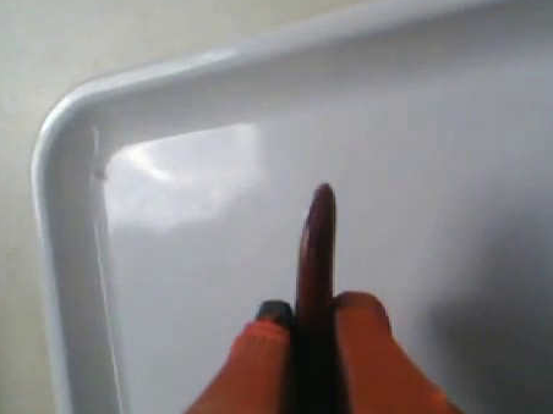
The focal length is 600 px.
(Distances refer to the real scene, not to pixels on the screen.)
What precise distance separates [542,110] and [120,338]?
0.138 m

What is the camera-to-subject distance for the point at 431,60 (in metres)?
0.143

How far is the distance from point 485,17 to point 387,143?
0.037 m

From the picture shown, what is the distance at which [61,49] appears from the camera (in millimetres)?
196

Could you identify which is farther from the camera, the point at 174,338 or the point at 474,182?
the point at 174,338

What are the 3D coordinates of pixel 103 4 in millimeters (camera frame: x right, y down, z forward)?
(-53, -63, 188)

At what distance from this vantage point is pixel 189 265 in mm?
180

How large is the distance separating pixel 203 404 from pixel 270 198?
0.293 feet

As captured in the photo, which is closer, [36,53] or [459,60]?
[459,60]

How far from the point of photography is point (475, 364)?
144 millimetres

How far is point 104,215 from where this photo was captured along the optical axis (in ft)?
0.628

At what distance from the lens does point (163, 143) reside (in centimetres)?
18.1

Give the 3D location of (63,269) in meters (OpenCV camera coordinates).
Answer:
(-0.066, 0.019, 0.193)

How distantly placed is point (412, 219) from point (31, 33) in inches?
5.47

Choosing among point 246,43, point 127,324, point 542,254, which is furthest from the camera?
point 127,324

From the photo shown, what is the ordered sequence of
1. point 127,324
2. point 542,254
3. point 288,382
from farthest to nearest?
1. point 127,324
2. point 542,254
3. point 288,382

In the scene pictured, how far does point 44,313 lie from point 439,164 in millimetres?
138

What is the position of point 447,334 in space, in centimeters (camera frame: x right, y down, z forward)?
(4.1, 3.1, 14.6)

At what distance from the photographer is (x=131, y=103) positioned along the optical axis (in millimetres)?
182

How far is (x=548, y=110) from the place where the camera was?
0.132 m

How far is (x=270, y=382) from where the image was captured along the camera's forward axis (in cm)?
8.7

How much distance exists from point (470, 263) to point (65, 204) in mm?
123
